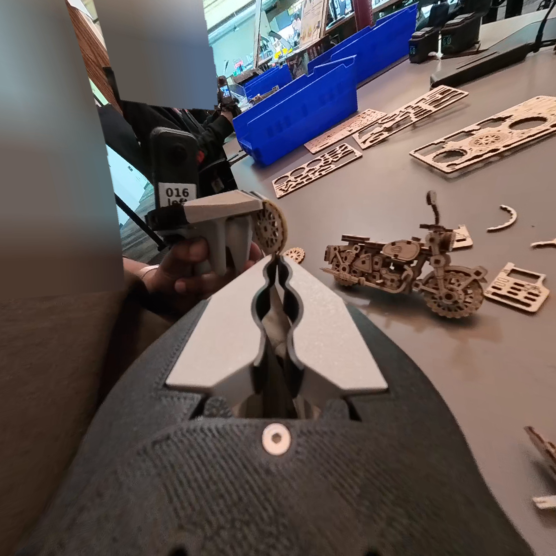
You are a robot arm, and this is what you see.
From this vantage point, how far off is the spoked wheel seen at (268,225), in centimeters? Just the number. 14.4
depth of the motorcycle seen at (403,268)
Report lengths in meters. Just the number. 0.186
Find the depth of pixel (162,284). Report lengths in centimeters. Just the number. 25.0
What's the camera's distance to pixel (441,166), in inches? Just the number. 11.2
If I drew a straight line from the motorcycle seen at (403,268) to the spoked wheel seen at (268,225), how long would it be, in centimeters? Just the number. 11.6
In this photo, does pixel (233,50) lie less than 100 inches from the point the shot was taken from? no
